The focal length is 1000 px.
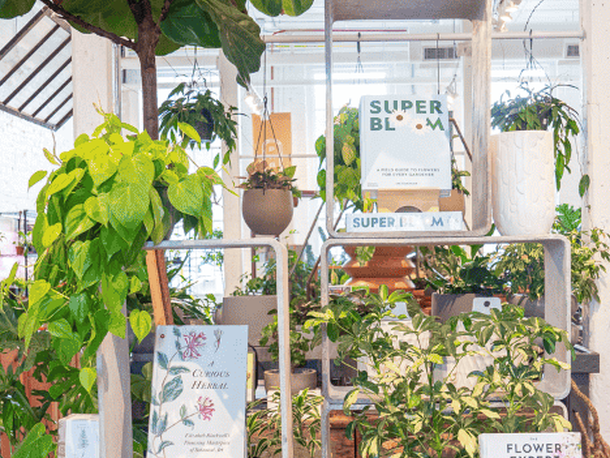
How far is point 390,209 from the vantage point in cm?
191

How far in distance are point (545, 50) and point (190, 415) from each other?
14935 mm

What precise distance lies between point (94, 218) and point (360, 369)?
65cm

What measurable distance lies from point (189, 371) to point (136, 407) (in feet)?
2.51

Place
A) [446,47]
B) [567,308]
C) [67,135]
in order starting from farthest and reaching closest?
[446,47] → [67,135] → [567,308]

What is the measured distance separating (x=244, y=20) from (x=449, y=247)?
2.94 m

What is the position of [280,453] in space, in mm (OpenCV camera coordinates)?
(-51, 477, 2092)

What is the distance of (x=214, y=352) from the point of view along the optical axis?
183cm

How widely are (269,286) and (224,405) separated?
311 centimetres

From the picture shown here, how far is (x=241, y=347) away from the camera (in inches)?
72.1

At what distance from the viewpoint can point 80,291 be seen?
66.7 inches

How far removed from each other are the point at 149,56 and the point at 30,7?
0.75 ft

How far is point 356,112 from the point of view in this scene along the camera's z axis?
7.30ft

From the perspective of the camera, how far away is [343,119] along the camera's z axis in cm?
232

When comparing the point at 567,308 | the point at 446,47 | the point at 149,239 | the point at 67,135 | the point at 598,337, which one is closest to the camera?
the point at 149,239

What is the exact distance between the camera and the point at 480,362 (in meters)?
1.89

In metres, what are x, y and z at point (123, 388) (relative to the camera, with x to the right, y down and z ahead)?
(-0.34, 0.30, 1.87)

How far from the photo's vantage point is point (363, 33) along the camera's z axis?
501 cm

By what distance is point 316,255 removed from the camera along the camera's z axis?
21.4 ft

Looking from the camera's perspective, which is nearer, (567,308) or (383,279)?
(567,308)

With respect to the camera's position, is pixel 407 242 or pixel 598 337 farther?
pixel 598 337

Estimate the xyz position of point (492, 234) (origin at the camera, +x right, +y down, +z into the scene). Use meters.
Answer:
(0.35, 0.01, 1.85)
